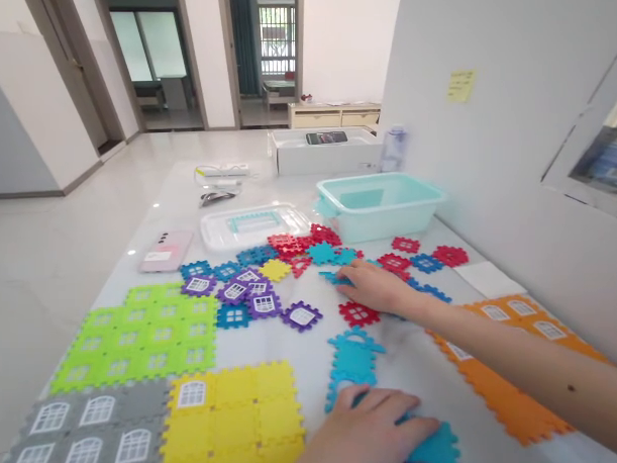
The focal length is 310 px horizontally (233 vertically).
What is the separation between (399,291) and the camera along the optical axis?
442mm

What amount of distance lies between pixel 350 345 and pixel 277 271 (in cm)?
20.0

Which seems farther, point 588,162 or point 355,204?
point 355,204

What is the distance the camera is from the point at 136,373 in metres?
0.427

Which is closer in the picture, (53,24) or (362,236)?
(362,236)

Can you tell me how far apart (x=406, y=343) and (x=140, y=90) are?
6.711 metres

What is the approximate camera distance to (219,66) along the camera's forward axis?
340.4 centimetres

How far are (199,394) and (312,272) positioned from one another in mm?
280

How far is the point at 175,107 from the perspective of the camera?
6537 mm

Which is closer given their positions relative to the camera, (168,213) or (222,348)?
(222,348)

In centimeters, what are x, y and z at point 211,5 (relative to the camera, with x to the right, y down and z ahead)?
(-99.6, -307.3, 279.6)

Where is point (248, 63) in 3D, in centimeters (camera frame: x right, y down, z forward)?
(-130.4, -489.9, 625.3)

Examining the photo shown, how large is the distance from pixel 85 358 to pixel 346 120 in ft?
13.200

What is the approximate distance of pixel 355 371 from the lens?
431 millimetres

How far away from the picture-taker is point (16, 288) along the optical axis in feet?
5.899

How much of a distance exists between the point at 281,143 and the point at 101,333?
34.65 inches

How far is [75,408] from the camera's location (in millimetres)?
389

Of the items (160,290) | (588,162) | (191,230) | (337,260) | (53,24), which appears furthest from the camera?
(53,24)

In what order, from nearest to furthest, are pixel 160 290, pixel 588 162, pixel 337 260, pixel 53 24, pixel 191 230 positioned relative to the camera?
pixel 588 162
pixel 160 290
pixel 337 260
pixel 191 230
pixel 53 24

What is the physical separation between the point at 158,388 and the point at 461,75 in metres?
0.846

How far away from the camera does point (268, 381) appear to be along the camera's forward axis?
16.47 inches

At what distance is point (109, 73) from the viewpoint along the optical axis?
9.793ft

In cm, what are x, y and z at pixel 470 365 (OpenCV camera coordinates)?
(20.4, 21.9, 44.0)
